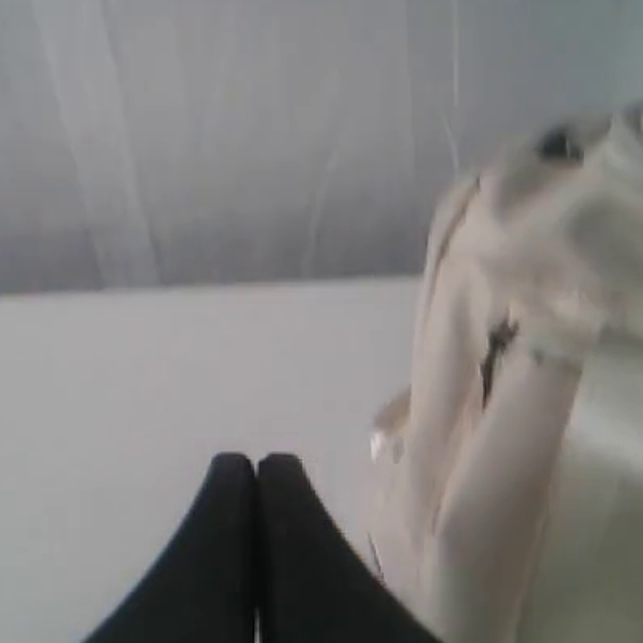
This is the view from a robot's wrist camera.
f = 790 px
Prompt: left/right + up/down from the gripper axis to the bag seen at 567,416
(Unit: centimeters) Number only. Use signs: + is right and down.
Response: (+9.8, +4.8)

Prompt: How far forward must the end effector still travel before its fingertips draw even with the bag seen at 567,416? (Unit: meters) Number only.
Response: 0.116

